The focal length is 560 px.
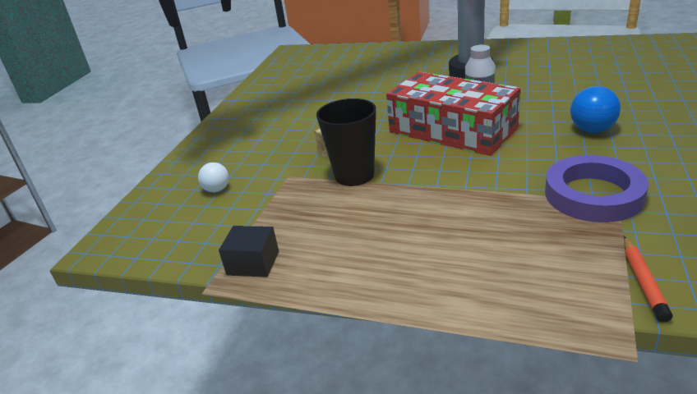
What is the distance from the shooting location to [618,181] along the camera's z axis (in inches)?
27.51

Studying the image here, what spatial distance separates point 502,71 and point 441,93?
0.278 metres

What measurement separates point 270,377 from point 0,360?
2.473 feet

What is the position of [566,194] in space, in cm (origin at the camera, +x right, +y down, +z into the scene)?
(25.8, -0.3, 66.0)

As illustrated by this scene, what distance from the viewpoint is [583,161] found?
28.12 inches

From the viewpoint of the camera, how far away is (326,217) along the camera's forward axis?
2.359 feet

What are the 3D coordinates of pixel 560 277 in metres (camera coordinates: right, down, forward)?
(0.221, 0.084, 0.580)

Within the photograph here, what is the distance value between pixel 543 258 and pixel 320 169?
1.152 feet

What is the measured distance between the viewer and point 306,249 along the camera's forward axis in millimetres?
670

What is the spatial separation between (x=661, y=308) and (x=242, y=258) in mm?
422

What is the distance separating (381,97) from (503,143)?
0.275 metres

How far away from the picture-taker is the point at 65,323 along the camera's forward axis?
1571mm

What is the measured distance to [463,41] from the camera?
3.245ft

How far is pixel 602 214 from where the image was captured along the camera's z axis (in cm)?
64.1

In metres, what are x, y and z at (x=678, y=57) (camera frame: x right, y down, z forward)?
(0.594, -0.251, 1.005)

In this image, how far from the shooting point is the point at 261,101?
1.065 meters

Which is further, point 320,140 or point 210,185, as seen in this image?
point 320,140

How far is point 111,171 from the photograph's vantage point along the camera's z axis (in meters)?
2.310

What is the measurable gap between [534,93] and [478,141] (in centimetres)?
22.7

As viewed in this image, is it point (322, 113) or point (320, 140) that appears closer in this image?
point (322, 113)
